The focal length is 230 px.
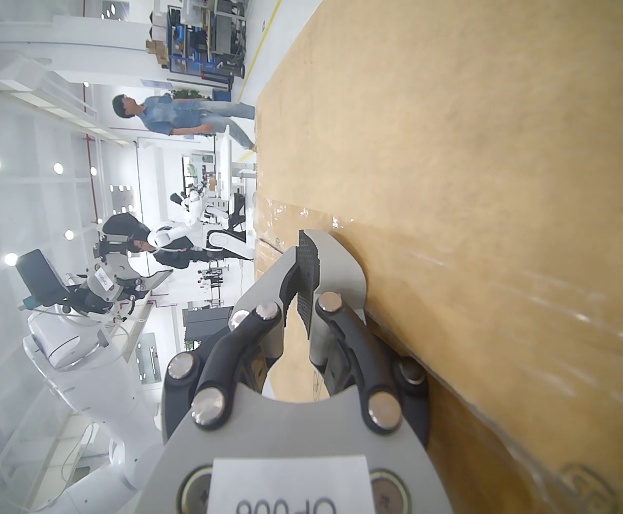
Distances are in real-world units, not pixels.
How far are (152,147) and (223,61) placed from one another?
3407mm

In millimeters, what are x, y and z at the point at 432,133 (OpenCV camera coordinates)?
(38, -33, 64)

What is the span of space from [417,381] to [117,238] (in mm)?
434

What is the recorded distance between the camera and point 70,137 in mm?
5098

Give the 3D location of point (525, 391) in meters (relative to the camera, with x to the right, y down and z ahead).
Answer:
(0.051, 0.032, 0.048)

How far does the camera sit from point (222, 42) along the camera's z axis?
13.037ft

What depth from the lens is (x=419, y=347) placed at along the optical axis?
0.245 feet

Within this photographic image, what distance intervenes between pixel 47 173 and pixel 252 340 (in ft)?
22.697

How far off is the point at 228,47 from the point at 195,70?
0.833 m

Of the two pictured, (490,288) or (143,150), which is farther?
(143,150)

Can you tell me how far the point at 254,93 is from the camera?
3555mm

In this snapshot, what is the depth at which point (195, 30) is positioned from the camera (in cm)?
391.0

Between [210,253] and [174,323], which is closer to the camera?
[210,253]

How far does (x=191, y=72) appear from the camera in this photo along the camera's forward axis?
4.387 m

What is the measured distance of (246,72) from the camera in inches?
160.48

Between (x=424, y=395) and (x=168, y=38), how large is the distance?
5.988m

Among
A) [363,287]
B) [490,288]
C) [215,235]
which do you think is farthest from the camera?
[215,235]

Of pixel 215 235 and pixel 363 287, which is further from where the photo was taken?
pixel 215 235

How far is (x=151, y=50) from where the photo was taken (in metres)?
3.974

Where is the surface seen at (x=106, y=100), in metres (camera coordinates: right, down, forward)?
(-4.836, -3.710, 5.426)

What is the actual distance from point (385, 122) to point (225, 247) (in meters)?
2.278

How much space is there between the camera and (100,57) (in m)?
3.747

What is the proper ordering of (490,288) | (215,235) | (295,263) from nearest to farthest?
(490,288)
(295,263)
(215,235)
